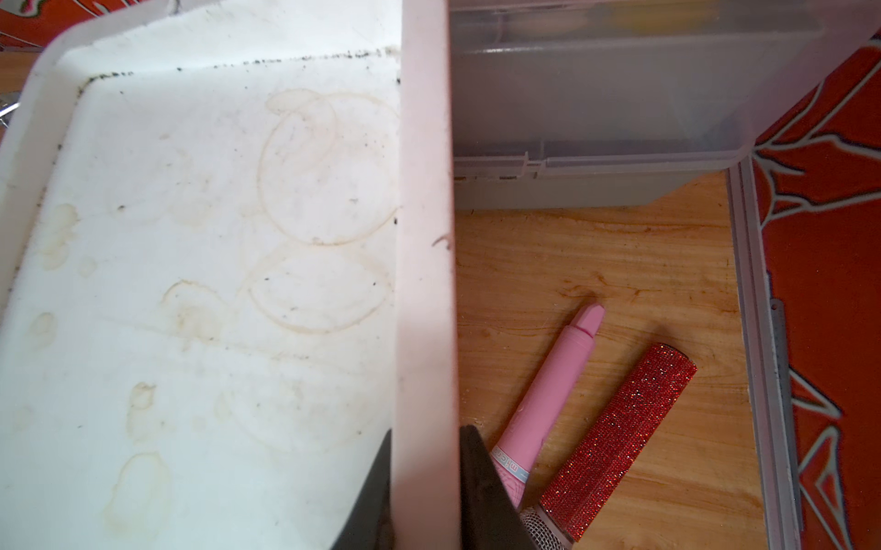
Looking at the image, how far left or right of the fingertips is the pink microphone seen at (515, 451)? -> That's 2.9 inches to the right.
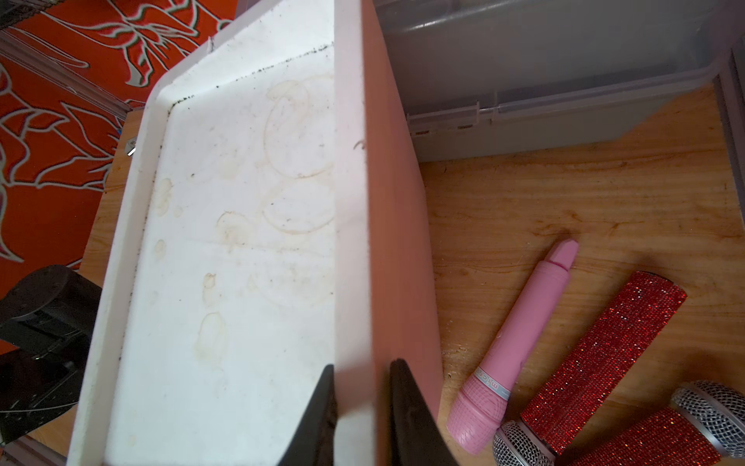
Looking at the image, how far left or right of the fingertips is the red glitter microphone seen at (676, 432)? -> That's 10.3 inches to the right.
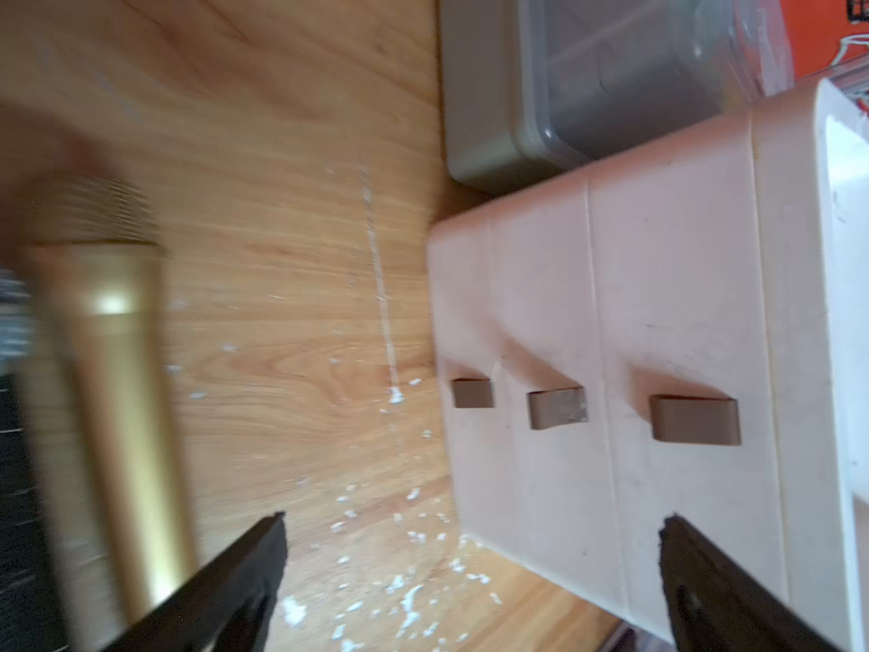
Looking at the image, how far left or right of the fingertips is the gold microphone? -> That's 6.0 inches to the left.
